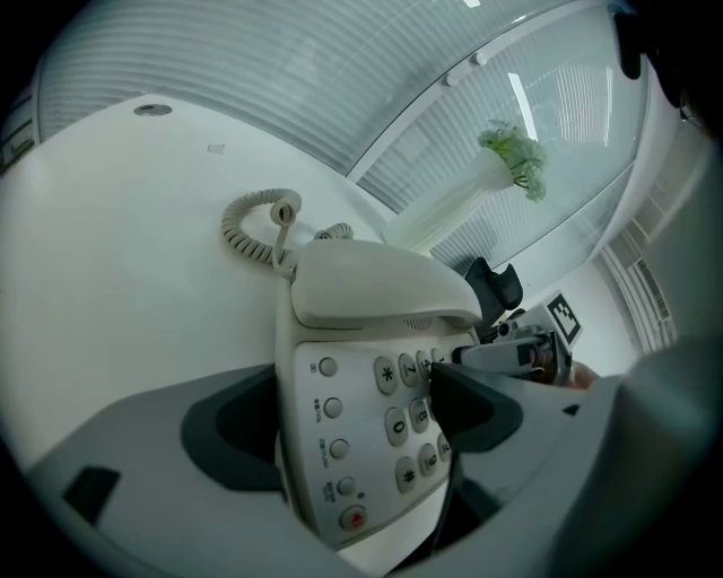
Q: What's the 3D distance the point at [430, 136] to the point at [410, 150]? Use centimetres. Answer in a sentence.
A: The actual distance between the point at [430, 136] and the point at [410, 150] is close to 6.6 cm.
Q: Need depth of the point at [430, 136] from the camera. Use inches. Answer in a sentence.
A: The distance from the camera to the point at [430, 136] is 13.0 in.
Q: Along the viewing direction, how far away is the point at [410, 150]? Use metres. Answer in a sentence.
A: From the lens, the point at [410, 150] is about 0.363 m away.
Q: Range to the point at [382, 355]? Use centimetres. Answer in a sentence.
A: The estimated depth of the point at [382, 355] from the camera is 9.0 cm.
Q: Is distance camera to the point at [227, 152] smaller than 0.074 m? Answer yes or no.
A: no
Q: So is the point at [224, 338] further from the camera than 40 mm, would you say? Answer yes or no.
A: yes
